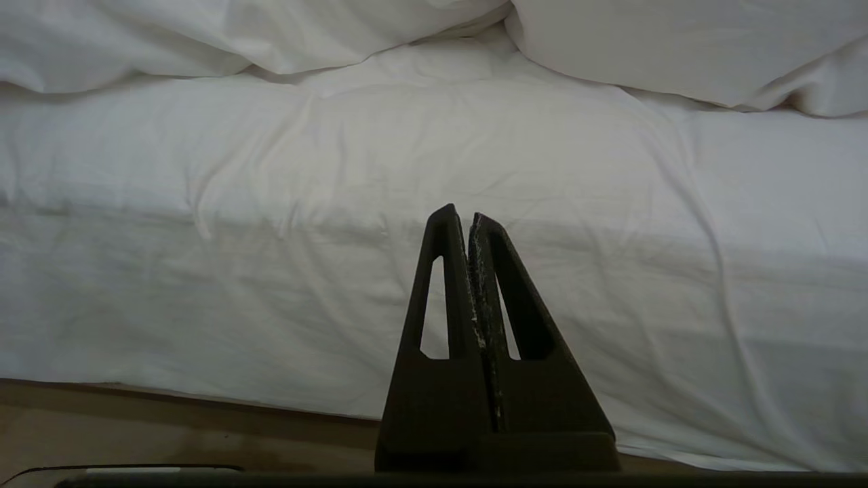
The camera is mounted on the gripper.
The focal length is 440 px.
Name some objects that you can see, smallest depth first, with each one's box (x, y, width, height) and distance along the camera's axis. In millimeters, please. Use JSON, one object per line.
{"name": "white duvet", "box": [507, 0, 361, 117], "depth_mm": 307}
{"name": "white bed sheet", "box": [0, 31, 868, 439], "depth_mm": 318}

